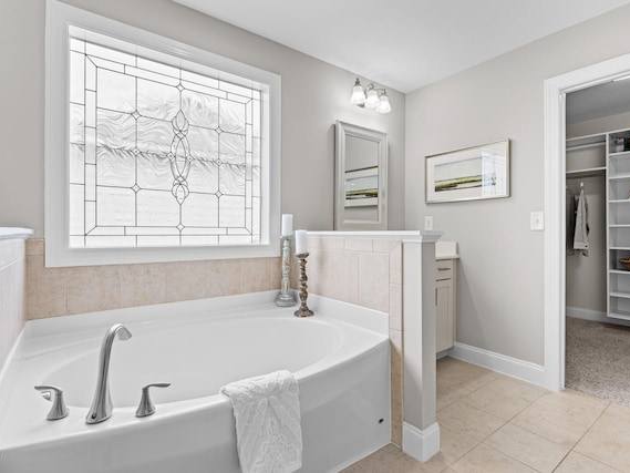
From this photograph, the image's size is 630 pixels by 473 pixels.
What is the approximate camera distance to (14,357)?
1327 mm

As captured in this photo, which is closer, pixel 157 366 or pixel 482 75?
pixel 157 366

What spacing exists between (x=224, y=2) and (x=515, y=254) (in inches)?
98.9

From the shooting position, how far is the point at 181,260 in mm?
2053

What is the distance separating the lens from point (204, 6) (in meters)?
2.06

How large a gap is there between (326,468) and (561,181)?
86.3 inches

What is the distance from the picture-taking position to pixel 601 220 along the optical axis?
13.1ft

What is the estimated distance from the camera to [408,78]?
9.77ft

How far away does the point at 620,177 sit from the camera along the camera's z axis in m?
3.63

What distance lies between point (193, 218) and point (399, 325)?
54.5 inches

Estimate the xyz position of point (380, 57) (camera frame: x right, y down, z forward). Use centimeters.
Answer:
(50, -136, 264)

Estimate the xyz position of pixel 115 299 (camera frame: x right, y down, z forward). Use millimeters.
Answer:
(-1057, 335, 1861)

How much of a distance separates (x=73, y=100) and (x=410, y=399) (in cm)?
226

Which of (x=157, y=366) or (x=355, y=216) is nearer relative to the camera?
(x=157, y=366)

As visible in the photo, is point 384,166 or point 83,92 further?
point 384,166

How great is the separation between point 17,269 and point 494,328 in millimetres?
2876

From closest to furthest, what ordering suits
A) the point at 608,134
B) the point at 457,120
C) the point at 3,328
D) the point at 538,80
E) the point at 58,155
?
the point at 3,328 → the point at 58,155 → the point at 538,80 → the point at 457,120 → the point at 608,134

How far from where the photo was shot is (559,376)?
2251mm

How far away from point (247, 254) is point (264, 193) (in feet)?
1.46

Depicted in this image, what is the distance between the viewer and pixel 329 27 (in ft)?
7.45

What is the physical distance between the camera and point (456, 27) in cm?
225

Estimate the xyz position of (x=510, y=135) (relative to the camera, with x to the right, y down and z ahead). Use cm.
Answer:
(143, -73, 253)

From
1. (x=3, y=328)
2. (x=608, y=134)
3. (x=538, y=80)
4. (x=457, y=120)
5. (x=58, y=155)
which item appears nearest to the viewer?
(x=3, y=328)
